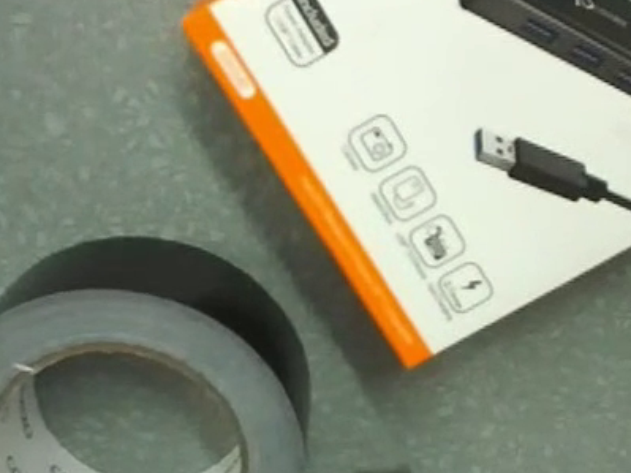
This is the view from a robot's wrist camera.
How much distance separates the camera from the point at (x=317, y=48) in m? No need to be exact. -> 0.34 metres
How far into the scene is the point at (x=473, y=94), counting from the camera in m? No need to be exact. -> 0.34 metres
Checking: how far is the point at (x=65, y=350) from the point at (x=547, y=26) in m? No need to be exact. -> 0.17 metres
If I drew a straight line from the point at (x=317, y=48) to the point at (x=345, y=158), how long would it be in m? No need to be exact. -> 0.03 metres
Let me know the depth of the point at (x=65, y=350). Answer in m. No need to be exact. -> 0.37 metres
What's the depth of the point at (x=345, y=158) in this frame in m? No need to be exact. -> 0.35 metres
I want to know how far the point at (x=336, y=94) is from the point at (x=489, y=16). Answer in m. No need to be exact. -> 0.05 metres
